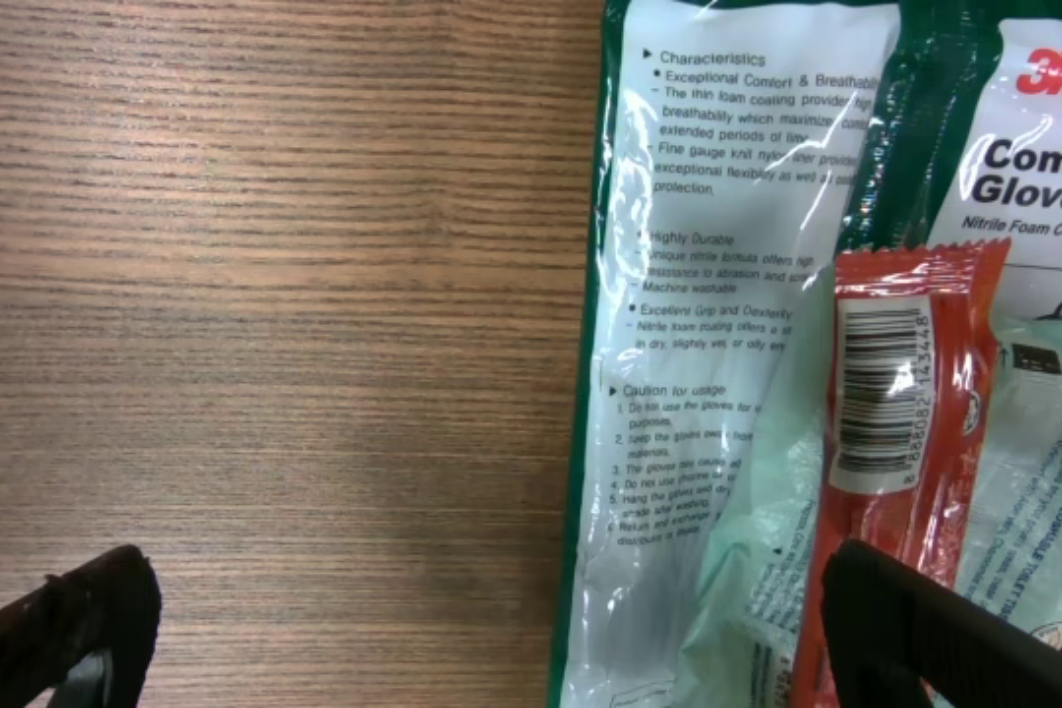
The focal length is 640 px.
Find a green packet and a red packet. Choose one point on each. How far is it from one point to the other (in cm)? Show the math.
Green packet: at (1029, 571), depth ≈ 12.6 cm
Red packet: at (915, 345), depth ≈ 10.0 cm
Gap across the image ≈ 6.0 cm
Depth gap = 12.6 - 10.0 = 2.6 cm
Distance = √(gap across the image² + depth gap²) = √(6.0² + 2.6²) = 6.5 cm
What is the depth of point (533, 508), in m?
0.16
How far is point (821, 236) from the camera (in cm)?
13.3
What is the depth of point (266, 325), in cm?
14.7
